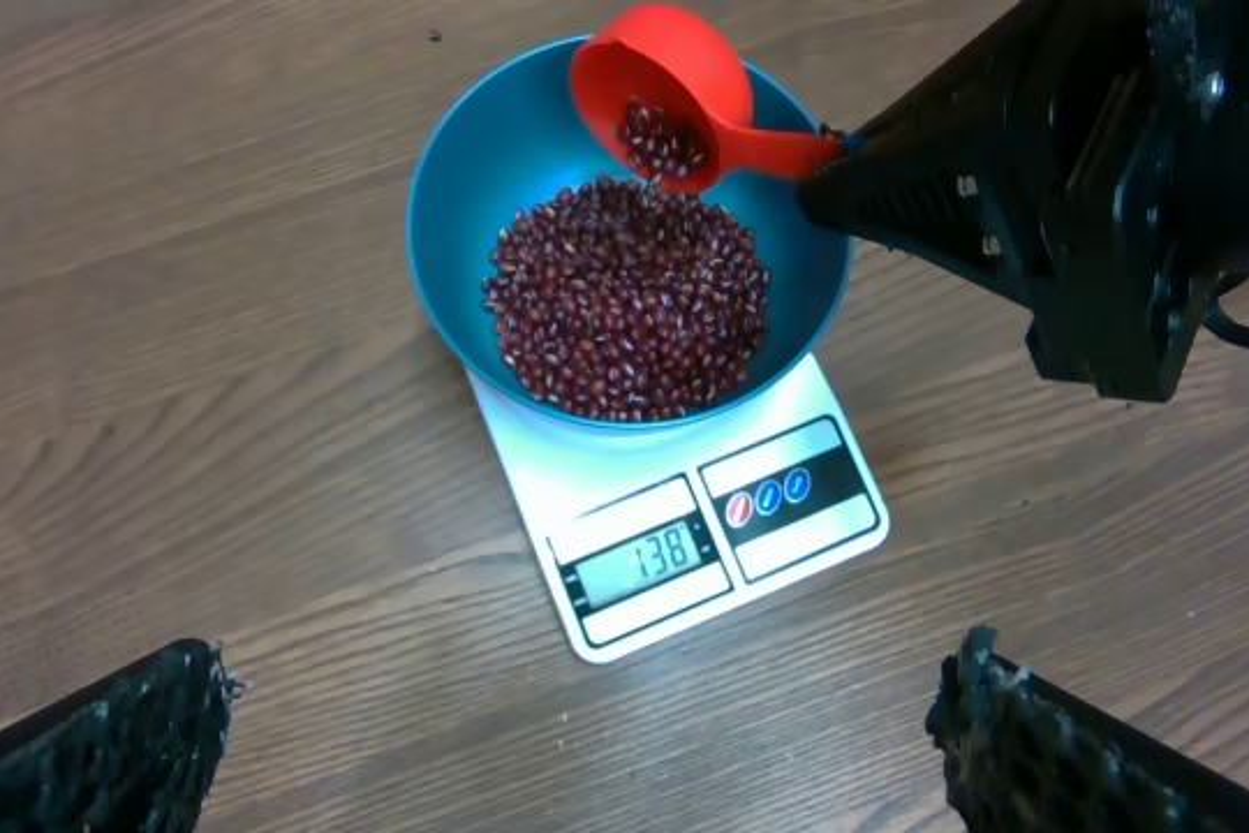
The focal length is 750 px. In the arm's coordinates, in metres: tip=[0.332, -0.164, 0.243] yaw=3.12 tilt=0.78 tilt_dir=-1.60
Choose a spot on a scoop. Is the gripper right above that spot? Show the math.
Scoop: at (660, 59)
Where the gripper would land: (582, 673)
Error right in the picture ≈ 0.021 m
Error up in the picture ≈ 0.177 m
Picture right, in the arm's axes = (cos(yaw), sin(yaw)) = (cos(3.12), sin(3.12)) = (-1.000, 0.022)
Picture up, in the arm's axes = (-sin(yaw), cos(yaw)) = (-0.022, -1.000)
Move = error right × picture right + error up × picture up = 0.021 × (-1.000, 0.022) + 0.177 × (-0.022, -1.000) = (-0.025, -0.177) m
Goal = tip + move = (0.332, -0.164) + (-0.025, -0.177) = (0.307, -0.341) m
Distance to move = √((-0.025)² + (-0.177)²) = 0.179 m
Lined up (within 0.02 m)? 0.179 ≥ 0.02, so no
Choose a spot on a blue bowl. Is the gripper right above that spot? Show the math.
Blue bowl: at (510, 149)
Where the gripper would land: (582, 673)
Error right in the picture ≈ -0.035 m
Error up in the picture ≈ 0.214 m
Picture right, in the arm's axes = (cos(yaw), sin(yaw)) = (cos(3.12), sin(3.12)) = (-1.000, 0.022)
Picture up, in the arm's axes = (-sin(yaw), cos(yaw)) = (-0.022, -1.000)
Move = error right × picture right + error up × picture up = -0.035 × (-1.000, 0.022) + 0.214 × (-0.022, -1.000) = (0.030, -0.215) m
Goal = tip + move = (0.332, -0.164) + (0.030, -0.215) = (0.362, -0.379) m
Distance to move = √(0.030² + (-0.215)²) = 0.217 m
Lined up (within 0.02 m)? 0.217 ≥ 0.02, so no
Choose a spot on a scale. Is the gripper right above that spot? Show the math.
Scale: at (690, 517)
Where the gripper would land: (582, 673)
Error right in the picture ≈ 0.047 m
Error up in the picture ≈ 0.065 m
Picture right, in the arm's axes = (cos(yaw), sin(yaw)) = (cos(3.12), sin(3.12)) = (-1.000, 0.022)
Picture up, in the arm's axes = (-sin(yaw), cos(yaw)) = (-0.022, -1.000)
Move = error right × picture right + error up × picture up = 0.047 × (-1.000, 0.022) + 0.065 × (-0.022, -1.000) = (-0.048, -0.064) m
Goal = tip + move = (0.332, -0.164) + (-0.048, -0.064) = (0.284, -0.228) m
Distance to move = √((-0.048)² + (-0.064)²) = 0.080 m
Lined up (within 0.02 m)? 0.080 ≥ 0.02, so no
